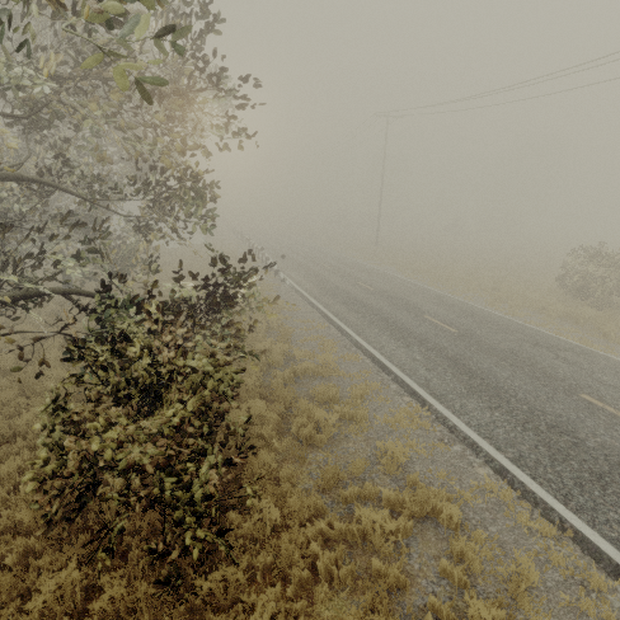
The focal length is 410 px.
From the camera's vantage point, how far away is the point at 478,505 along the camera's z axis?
21.3ft

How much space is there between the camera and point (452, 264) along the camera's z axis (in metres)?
31.1

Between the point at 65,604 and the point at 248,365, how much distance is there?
7.07 meters

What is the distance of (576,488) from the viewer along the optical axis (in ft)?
21.9

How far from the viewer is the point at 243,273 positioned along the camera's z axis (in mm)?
8391

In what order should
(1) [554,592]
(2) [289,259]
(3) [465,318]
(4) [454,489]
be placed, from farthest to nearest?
(2) [289,259], (3) [465,318], (4) [454,489], (1) [554,592]

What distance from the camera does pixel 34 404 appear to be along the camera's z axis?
9.10 metres

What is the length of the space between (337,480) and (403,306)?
12.4 metres

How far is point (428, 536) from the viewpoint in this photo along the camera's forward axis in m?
5.82

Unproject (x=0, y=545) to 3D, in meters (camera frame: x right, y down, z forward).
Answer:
(-4.34, 3.31, 5.33)

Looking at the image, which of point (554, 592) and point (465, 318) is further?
point (465, 318)

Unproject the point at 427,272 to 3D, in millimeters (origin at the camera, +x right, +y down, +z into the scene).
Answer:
(7924, -2413, 27993)

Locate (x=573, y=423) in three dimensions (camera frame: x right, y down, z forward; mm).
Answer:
(5644, 2463, 8628)

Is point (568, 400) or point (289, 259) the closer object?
point (568, 400)

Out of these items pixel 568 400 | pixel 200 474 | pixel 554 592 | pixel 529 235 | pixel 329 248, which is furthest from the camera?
pixel 529 235

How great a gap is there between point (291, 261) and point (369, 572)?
27713 millimetres

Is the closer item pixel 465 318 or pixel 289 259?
pixel 465 318

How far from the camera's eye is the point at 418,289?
22.5 m

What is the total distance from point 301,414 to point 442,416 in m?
3.22

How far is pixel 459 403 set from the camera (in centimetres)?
960

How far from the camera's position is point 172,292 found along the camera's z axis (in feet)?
24.2

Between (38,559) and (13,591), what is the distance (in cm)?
81
